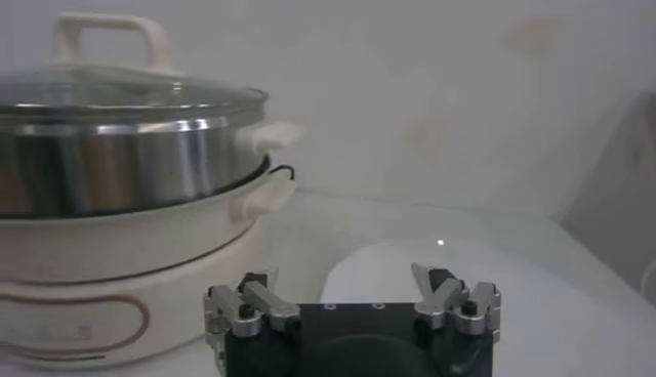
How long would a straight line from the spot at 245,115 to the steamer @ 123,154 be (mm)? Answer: I'd say 100 mm.
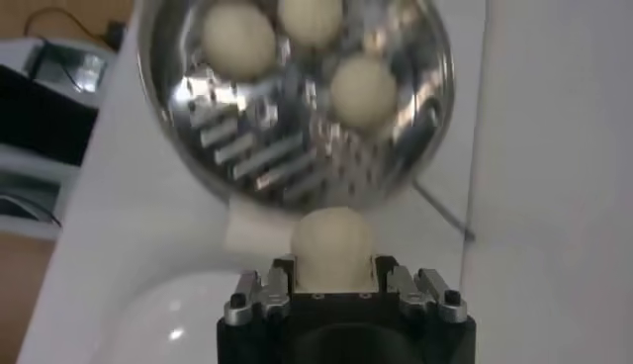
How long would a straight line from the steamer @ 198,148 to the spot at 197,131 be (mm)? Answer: I'd say 19 mm.
